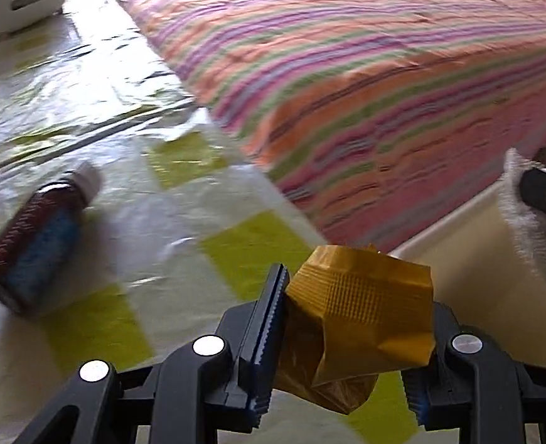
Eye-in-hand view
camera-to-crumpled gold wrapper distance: 8 cm
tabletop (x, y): (x=24, y=100)
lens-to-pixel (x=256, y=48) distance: 44 cm
